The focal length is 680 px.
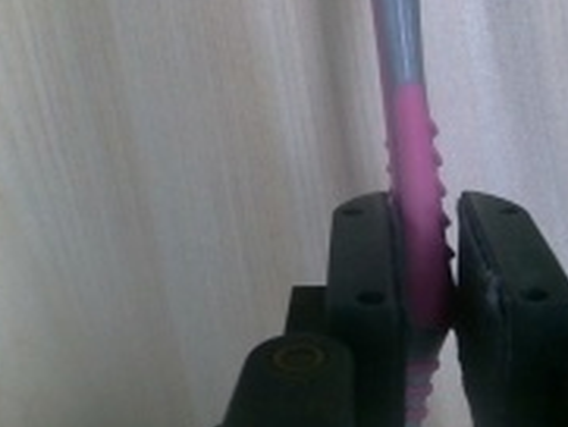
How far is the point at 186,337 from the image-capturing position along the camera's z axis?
0.538 ft

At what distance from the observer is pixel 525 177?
0.501ft

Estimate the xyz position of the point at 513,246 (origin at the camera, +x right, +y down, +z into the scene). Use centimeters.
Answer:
(3.0, 0.4, 8.5)

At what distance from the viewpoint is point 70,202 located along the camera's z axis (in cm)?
16.2

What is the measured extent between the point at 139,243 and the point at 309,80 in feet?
0.177

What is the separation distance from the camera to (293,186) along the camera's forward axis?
157mm

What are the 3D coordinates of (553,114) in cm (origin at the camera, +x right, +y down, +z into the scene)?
(6.2, -2.3, 15.0)

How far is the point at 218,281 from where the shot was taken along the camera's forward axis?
0.162 m

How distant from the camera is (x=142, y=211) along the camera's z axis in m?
0.161

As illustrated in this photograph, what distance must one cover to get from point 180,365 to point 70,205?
45 mm

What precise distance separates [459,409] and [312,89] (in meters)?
0.084

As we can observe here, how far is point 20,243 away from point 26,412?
0.134 ft

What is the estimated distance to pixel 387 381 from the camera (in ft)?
0.250

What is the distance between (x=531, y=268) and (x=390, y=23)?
0.118 feet

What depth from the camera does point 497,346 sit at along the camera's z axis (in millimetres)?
77

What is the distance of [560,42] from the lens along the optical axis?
148mm

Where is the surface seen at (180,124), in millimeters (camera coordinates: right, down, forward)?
(-23, -20, 158)

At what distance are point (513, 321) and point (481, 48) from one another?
0.093 m
